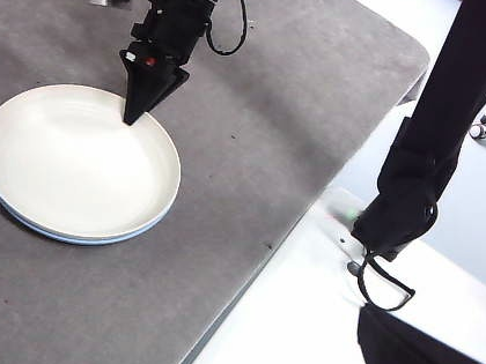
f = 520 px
Give the lateral move that would center the gripper on the white plate at 83,177. Give it in millimeters. Answer: Left 87 mm.
The white plate at 83,177: still ahead of the fingertips after they advance 800 mm in the direction they face? (Y/N) Answer: N.
